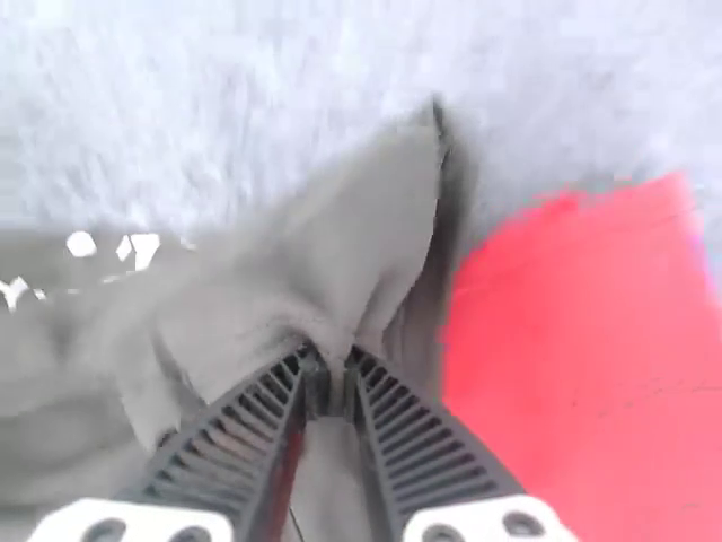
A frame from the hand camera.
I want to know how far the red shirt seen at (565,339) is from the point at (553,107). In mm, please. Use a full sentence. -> The real-world distance between the red shirt seen at (565,339) and the point at (553,107) is approximately 136 millimeters.
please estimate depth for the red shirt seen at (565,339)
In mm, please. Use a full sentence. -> The z-distance from the camera to the red shirt seen at (565,339) is 217 millimeters.
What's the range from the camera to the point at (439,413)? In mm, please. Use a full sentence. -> The estimated depth of the point at (439,413) from the camera is 80 millimeters.
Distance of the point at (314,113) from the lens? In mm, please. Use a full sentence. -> The point at (314,113) lies at roughly 265 millimeters from the camera.
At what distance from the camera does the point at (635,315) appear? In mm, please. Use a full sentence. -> The distance between the lens and the point at (635,315) is 217 millimeters.
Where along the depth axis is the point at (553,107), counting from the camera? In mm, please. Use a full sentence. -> The point at (553,107) is at a depth of 281 millimeters.
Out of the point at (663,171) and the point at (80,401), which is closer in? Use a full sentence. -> Weighing the point at (663,171) against the point at (80,401) for camera distance, the nearer is the point at (80,401).
